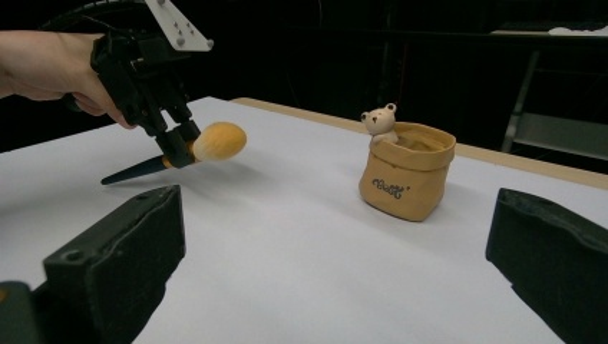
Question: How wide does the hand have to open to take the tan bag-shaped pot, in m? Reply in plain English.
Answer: That'd be about 0.072 meters.

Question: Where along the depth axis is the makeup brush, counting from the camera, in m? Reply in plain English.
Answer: Estimated at 0.319 meters.

